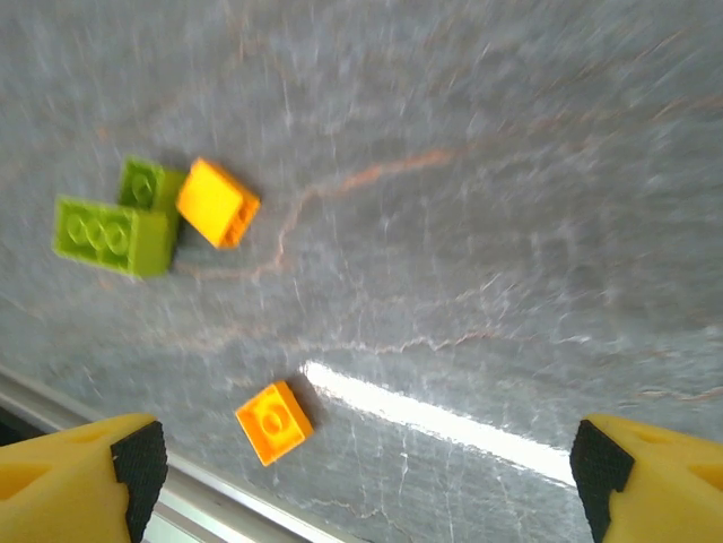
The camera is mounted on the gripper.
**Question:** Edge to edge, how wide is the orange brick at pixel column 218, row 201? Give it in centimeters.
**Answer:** 4.2 cm.

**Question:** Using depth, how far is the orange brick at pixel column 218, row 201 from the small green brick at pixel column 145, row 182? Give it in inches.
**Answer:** 2.0 in.

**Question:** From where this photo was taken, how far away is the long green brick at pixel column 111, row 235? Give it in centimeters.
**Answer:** 22.9 cm.

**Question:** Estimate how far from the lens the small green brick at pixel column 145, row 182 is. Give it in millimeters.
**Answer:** 249 mm.

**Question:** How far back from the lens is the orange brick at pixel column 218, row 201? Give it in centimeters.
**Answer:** 23.4 cm.

